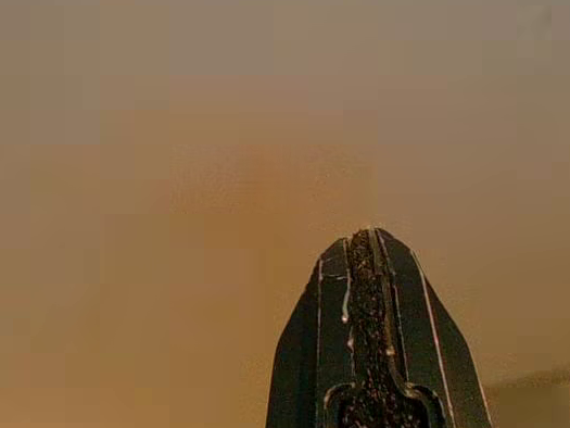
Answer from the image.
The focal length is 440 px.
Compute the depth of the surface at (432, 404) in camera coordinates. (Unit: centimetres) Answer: Approx. 6.5 cm.
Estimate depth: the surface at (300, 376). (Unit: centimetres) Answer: Approx. 7.1 cm.
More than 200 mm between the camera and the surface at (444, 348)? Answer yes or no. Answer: No.
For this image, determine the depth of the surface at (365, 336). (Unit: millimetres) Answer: Approx. 75 mm.
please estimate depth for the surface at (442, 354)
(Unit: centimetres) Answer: Approx. 7.1 cm.
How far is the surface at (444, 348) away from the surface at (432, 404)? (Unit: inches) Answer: Approx. 0.4 in.
